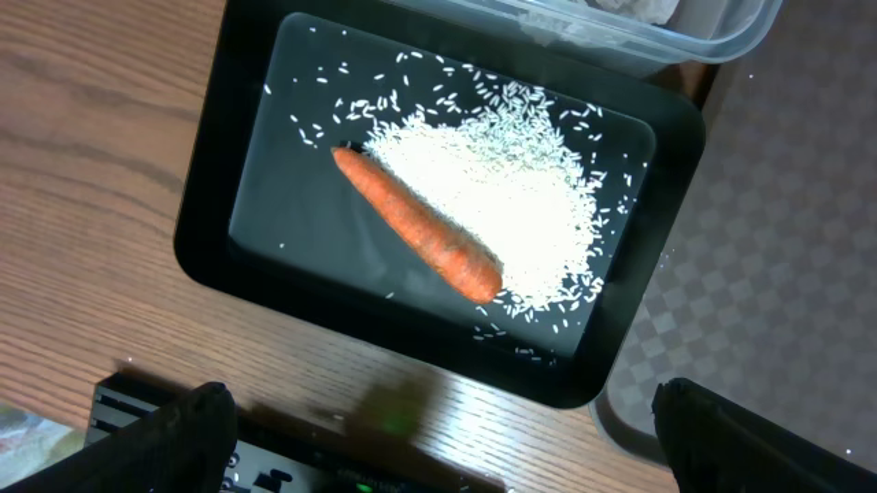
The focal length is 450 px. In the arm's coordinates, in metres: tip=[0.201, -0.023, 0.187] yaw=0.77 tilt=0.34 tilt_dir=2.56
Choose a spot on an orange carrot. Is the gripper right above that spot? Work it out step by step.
Orange carrot: pixel (452, 254)
Where the gripper would land: (461, 268)
Gap right in the picture ≈ -0.006 m
Gap up in the picture ≈ 0.008 m
Picture right, in the arm's axes = (cos(yaw), sin(yaw)) = (cos(0.77), sin(0.77)) = (0.718, 0.696)
Picture up, in the arm's axes = (-sin(yaw), cos(yaw)) = (-0.696, 0.718)
Move = gap right · picture right + gap up · picture up = -0.006 · (0.718, 0.696) + 0.008 · (-0.696, 0.718) = (-0.010, 0.002) m
Target = tip + move = (0.201, -0.023) + (-0.010, 0.002) = (0.191, -0.021) m
Length of the move = √((-0.010)² + 0.002²) = 0.010 m
Lined up (within 0.02 m)? 0.010 < 0.02, so yes
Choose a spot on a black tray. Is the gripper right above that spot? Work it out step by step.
Black tray: pixel (266, 204)
Where the gripper would land: (461, 268)
Gap right in the picture ≈ -0.133 m
Gap up in the picture ≈ 0.035 m
Picture right, in the arm's axes = (cos(yaw), sin(yaw)) = (cos(0.77), sin(0.77)) = (0.718, 0.696)
Picture up, in the arm's axes = (-sin(yaw), cos(yaw)) = (-0.696, 0.718)
Move = gap right · picture right + gap up · picture up = -0.133 · (0.718, 0.696) + 0.035 · (-0.696, 0.718) = (-0.120, -0.067) m
Target = tip + move = (0.201, -0.023) + (-0.120, -0.067) = (0.081, -0.090) m
Length of the move = √((-0.120)² + (-0.067)²) = 0.137 m
Lined up (within 0.02 m)? 0.137 ≥ 0.02, so no
